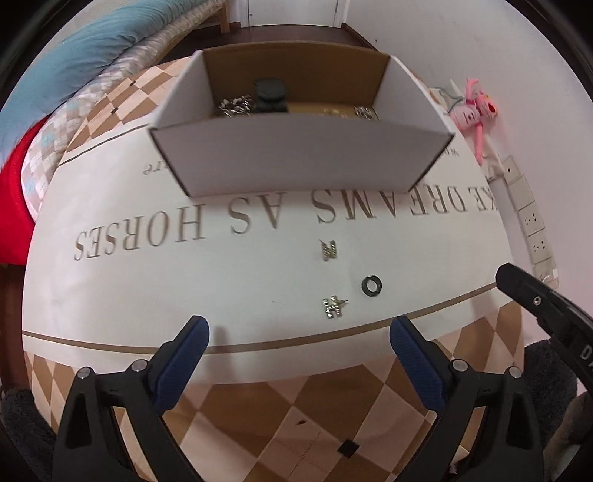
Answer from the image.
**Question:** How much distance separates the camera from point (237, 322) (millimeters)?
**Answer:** Approximately 131 mm.

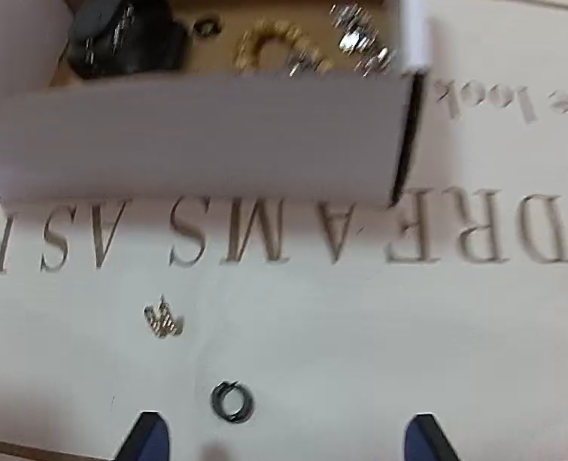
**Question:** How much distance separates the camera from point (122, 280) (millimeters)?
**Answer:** Approximately 166 mm.

